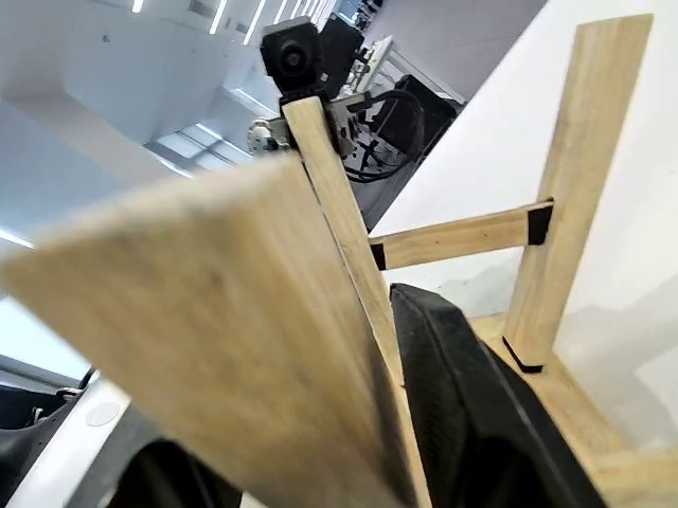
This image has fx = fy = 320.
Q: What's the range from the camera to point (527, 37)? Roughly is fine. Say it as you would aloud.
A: Five hundred thirty-eight millimetres
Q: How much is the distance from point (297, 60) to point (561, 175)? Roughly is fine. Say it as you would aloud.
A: One hundred eighty-eight millimetres
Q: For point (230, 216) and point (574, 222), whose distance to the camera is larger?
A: Point (574, 222)
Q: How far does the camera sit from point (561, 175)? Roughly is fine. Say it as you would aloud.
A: One hundred eighty-six millimetres
